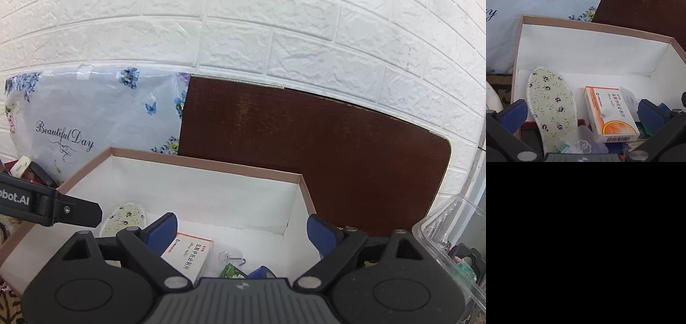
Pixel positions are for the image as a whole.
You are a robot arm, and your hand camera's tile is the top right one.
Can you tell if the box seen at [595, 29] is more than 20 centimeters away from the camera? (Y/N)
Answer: Y
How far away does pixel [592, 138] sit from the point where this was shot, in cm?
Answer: 25.3 centimeters
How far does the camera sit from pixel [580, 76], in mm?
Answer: 371 millimeters
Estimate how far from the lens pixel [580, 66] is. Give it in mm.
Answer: 361 millimeters
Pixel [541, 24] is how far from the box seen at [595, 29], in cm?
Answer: 9.0 centimeters
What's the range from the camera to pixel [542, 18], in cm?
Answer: 26.6 centimeters
